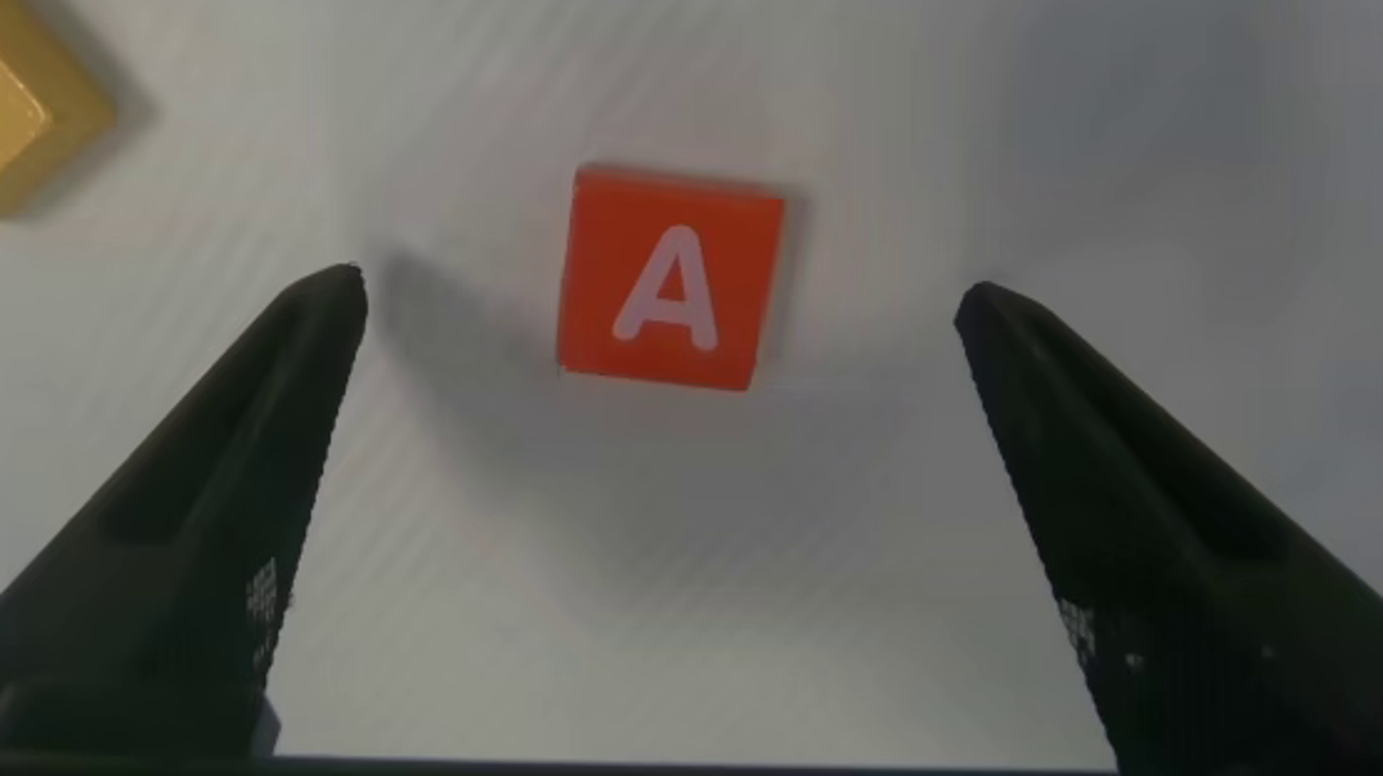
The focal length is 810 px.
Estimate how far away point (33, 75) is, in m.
0.112
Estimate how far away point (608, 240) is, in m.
0.115
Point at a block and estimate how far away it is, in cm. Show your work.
Position in the image: (672, 242)
Edge pixels: (565, 265), (770, 294)
Size in pixels = √((770 − 565)² + (294 − 265)²) = 207 px
Real size ≈ 3.0 cm
Depth = focal length × real size / size in pixels = 810 × 3.0 / 207 = 11.7 cm
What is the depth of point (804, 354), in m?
0.137
